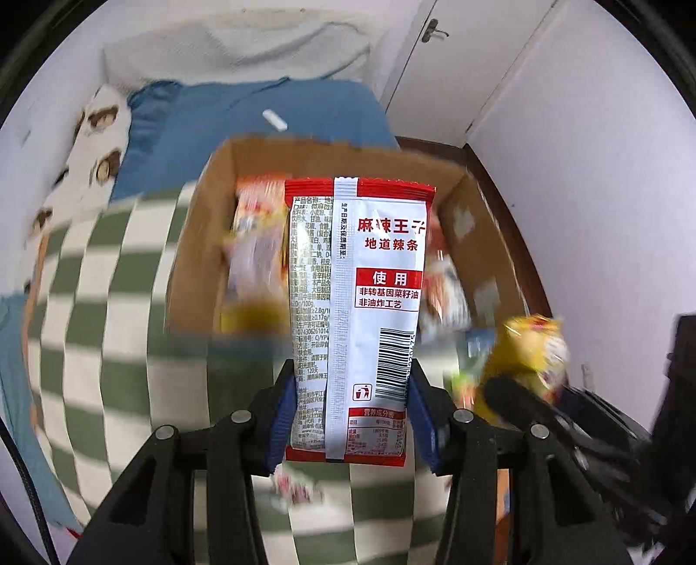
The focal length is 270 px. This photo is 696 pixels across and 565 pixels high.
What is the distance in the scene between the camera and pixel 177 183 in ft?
2.300

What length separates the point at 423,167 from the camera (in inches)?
12.65

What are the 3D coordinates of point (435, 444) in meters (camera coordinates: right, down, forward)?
(0.025, 0.045, 0.068)

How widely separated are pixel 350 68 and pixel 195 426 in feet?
5.237

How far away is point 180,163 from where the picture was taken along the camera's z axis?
72.8cm

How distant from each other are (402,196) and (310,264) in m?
0.040

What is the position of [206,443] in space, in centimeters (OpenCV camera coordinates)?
(-4.3, 4.5, 6.2)

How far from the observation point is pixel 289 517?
21.9 centimetres

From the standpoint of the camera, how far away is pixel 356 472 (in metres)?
0.248

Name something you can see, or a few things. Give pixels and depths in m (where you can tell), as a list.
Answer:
- yellow bag [531, 352]
- small packet [296, 485]: 0.225 m
- open cardboard box [196, 244]: 0.225 m
- blue bed [261, 109]: 0.905 m

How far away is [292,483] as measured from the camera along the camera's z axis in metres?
0.225

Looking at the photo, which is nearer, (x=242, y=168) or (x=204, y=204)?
(x=204, y=204)

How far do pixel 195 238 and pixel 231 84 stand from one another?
4.207 feet

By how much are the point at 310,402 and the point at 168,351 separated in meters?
0.234

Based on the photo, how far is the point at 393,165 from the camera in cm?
31.9

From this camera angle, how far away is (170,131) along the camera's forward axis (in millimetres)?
759

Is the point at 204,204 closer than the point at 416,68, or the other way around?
the point at 204,204

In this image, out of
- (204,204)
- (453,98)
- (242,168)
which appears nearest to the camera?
(204,204)
